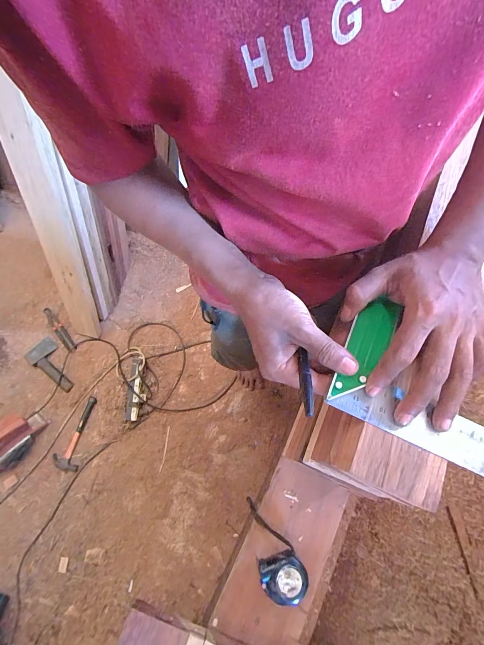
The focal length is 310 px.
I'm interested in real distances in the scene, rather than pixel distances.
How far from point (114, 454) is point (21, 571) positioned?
0.465 metres

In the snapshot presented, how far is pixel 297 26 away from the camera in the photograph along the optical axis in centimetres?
14.1

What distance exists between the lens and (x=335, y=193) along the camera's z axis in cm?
24.2

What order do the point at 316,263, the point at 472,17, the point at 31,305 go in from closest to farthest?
1. the point at 472,17
2. the point at 316,263
3. the point at 31,305

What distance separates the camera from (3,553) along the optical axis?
1.108m

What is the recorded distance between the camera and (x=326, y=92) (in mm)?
170

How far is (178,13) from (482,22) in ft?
0.487

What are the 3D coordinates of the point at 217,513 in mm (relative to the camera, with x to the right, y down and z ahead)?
(-89, 700, 1136)

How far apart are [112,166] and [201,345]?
3.519ft

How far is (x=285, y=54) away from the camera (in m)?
0.152

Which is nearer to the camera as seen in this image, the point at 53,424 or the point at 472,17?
the point at 472,17

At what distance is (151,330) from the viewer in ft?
4.465

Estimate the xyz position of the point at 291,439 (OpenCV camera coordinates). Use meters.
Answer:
(0.080, 0.189, 0.500)

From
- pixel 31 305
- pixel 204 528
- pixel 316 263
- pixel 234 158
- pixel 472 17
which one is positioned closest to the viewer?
pixel 472 17

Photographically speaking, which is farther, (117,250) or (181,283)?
(181,283)

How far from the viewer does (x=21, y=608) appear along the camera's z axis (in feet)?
3.414

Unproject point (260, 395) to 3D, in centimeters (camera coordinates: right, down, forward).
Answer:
(7.4, 29.9, 126.5)

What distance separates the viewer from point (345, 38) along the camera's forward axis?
14.8 cm

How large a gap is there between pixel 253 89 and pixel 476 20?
0.113 metres

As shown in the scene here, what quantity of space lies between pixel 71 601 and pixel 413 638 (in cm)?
105.9

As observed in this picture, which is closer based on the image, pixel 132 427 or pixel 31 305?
pixel 132 427

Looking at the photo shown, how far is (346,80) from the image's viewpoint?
166 mm

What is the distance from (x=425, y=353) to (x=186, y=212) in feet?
0.853
